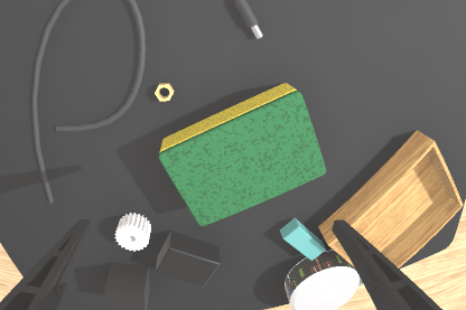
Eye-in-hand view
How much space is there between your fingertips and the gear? Approx. 16.4 centimeters
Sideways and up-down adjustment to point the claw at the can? Right: 12.5 centimeters, down: 15.8 centimeters
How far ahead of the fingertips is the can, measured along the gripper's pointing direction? Approx. 10.9 centimeters
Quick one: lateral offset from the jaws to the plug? Right: 2.9 centimeters
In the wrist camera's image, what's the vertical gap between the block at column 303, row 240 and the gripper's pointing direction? Down: 10.7 centimeters
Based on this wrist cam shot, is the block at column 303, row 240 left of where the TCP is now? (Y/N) N
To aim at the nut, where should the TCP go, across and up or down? Left: 3.2 centimeters, up: 2.9 centimeters
